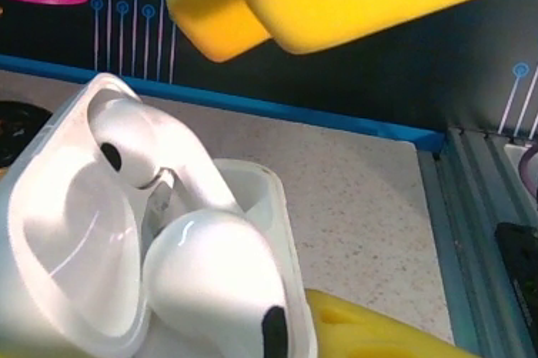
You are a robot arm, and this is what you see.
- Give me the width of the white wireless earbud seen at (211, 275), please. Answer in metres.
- ~0.012 metres
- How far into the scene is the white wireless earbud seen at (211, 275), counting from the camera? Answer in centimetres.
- ~5.8 centimetres
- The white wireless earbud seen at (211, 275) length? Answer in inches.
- ~0.7 inches
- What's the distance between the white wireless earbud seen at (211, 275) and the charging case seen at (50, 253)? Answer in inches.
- ~0.7 inches
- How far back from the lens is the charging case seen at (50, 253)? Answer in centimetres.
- ~5.5 centimetres
